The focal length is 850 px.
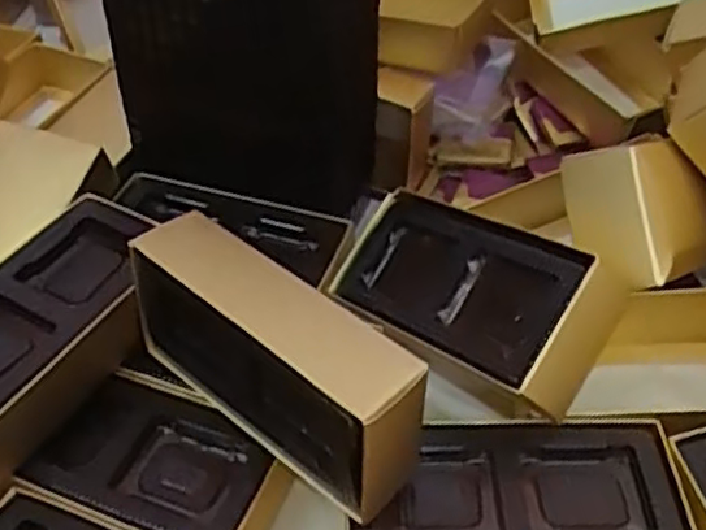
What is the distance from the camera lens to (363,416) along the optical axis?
0.252 metres

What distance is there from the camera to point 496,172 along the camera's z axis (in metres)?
0.453

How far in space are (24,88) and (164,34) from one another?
19.7 centimetres

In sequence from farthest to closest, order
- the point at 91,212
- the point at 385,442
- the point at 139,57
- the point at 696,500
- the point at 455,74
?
the point at 455,74
the point at 139,57
the point at 91,212
the point at 696,500
the point at 385,442

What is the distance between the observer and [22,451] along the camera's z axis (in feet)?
0.995

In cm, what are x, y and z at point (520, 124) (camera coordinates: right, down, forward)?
(9.3, -7.8, 47.3)

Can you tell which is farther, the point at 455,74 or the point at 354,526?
the point at 455,74

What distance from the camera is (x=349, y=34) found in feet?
1.205

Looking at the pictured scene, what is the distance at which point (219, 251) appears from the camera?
1.004ft

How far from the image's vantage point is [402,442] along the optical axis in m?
0.278

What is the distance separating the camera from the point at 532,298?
0.310 metres

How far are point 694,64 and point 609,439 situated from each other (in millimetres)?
168

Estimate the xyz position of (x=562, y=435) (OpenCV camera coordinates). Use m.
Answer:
(0.076, 0.062, 0.313)

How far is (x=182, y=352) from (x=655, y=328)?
0.201 metres

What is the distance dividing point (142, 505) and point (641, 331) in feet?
0.716

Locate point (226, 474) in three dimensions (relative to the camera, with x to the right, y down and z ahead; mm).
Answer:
(-46, 76, 310)

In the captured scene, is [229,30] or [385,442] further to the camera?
[229,30]

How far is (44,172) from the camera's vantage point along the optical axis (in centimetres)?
39.4

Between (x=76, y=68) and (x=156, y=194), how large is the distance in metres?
0.140

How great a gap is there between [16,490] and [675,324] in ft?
0.891

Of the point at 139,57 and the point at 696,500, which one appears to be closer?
the point at 696,500

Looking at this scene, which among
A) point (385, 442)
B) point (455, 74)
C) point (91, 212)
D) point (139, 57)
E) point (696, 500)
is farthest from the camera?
point (455, 74)

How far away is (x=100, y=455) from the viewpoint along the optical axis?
1.014ft
